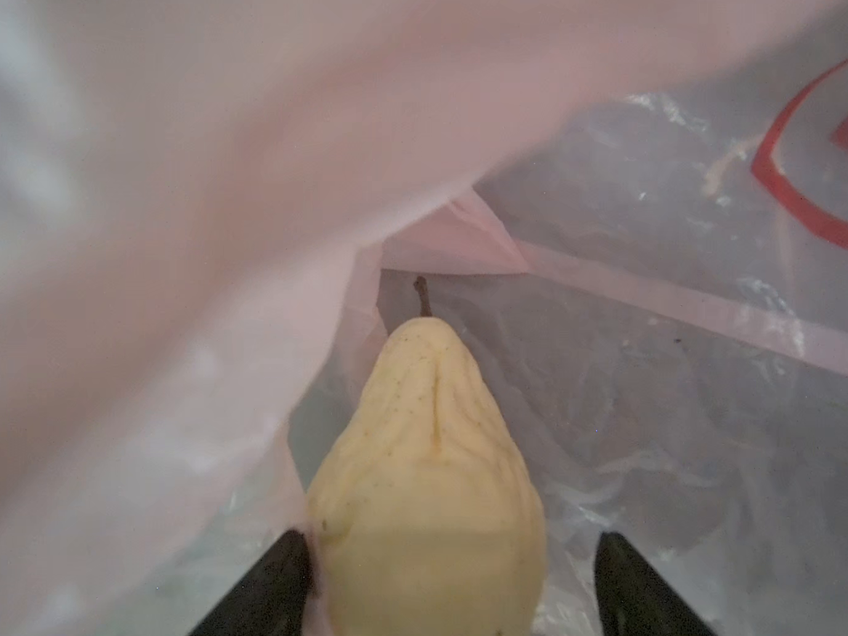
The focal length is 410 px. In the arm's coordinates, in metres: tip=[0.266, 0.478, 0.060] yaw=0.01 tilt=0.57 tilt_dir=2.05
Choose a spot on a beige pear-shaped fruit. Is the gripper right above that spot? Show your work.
Beige pear-shaped fruit: pixel (434, 442)
Where the gripper would land: (461, 550)
Offset right in the image ~ -0.003 m
Offset up in the image ~ 0.025 m
Image right, in the arm's axes = (cos(yaw), sin(yaw)) = (cos(0.01), sin(0.01)) = (1.000, 0.010)
Image up, in the arm's axes = (-sin(yaw), cos(yaw)) = (-0.010, 1.000)
Move = offset right * image right + offset up * image up = -0.003 * (1.000, 0.010) + 0.025 * (-0.010, 1.000) = (-0.003, 0.025) m
Target = tip + move = (0.266, 0.478) + (-0.003, 0.025) = (0.263, 0.503) m
Length of the move = sqrt((-0.003)**2 + 0.025**2) = 0.025 m
Lined up (within 0.02 m)? 0.025 >= 0.02, so no
